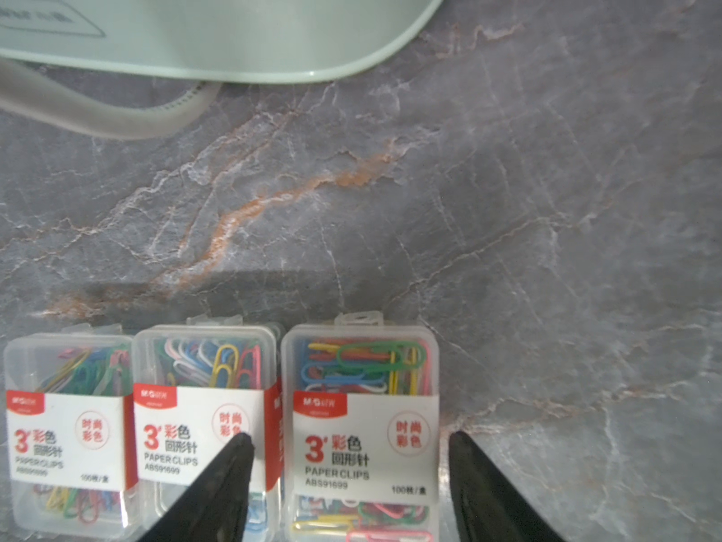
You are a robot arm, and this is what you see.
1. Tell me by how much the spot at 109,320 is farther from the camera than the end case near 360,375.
~34 mm
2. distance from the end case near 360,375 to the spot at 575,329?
~79 mm
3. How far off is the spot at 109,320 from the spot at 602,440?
~203 mm
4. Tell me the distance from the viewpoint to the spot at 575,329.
~112 mm
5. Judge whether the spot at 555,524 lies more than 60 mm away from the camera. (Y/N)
Y
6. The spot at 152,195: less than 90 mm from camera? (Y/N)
N
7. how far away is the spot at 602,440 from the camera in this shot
~112 mm
